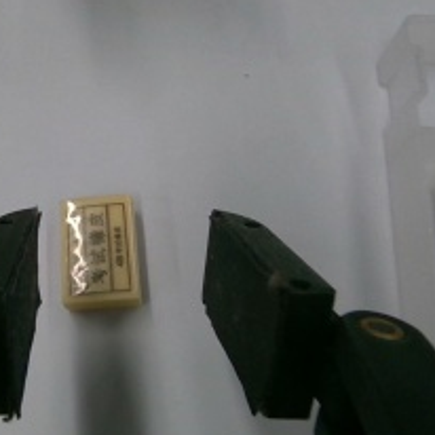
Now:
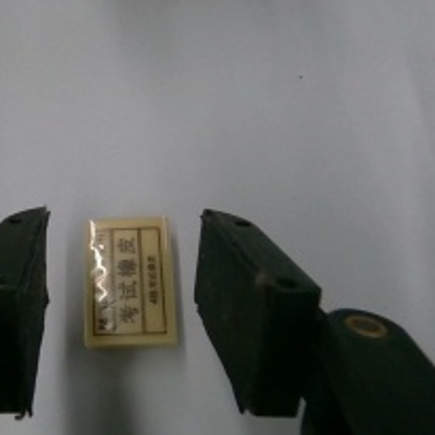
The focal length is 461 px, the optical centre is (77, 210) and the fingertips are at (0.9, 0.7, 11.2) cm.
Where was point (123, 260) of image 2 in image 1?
[93, 231]
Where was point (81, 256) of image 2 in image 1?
[59, 234]
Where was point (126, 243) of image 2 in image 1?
[96, 218]
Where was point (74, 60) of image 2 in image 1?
[53, 67]
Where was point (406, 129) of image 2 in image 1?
[336, 117]
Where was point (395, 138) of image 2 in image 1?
[328, 124]
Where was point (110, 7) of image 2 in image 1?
[84, 20]
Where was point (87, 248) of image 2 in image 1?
[64, 222]
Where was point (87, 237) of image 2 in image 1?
[64, 213]
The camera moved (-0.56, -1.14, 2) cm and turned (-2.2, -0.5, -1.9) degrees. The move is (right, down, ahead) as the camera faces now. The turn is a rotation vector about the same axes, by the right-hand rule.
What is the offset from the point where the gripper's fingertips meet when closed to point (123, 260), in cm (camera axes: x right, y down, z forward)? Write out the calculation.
In image 1: (93, 231)
Lens distortion: small
Corrected for the turn = (93, 231) rotated by (2.2, 0.5, 1.9) degrees = (97, 214)
Shift in y = 214 - 260 = -46 px
Pixels from centre = 214 - 210 = 4 px
Depth = (focal length * move down - pixels from centre * move ahead) / shift = (461 * (-1.14) - 4 * 2) / (-46) = (-525.54 - 8) / (-46) = -533.54 / (-46) = 11.6 cm
Right of the camera = (x - centre x) * depth / focal length = (123 - 77) * 11.6 / 461 = 1.2 cm
Down from the camera = (y - centre y) * depth / focal length = (260 - 210) * 11.6 / 461 = 1.3 cm
Offset = (right, down, depth) - fingertips = (1.2, 1.3, 11.6) - (0.9, 0.7, 11.2) = (0.3, 0.6, 0.4) cm
Between the fingers? yes
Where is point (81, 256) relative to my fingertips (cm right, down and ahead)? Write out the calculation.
In image 1: (59, 234)
Lens distortion: small
Corrected for the turn = (59, 234) rotated by (2.2, 0.5, 1.9) degrees = (63, 216)
Shift in y = 216 - 256 = -40 px
Pixels from centre = 216 - 210 = 6 px
Depth = (focal length * move down - pixels from centre * move ahead) / shift = (461 * (-1.14) - 6 * 2) / (-40) = (-525.54 - 12) / (-40) = -537.54 / (-40) = 13.4 cm
Right of the camera = (x - centre x) * depth / focal length = (81 - 77) * 13.4 / 461 = 0.1 cm
Down from the camera = (y - centre y) * depth / focal length = (256 - 210) * 13.4 / 461 = 1.3 cm
Offset = (right, down, depth) - fingertips = (0.1, 1.3, 13.4) - (0.9, 0.7, 11.2) = (-0.8, 0.6, 2.2) cm
Between the fingers? no
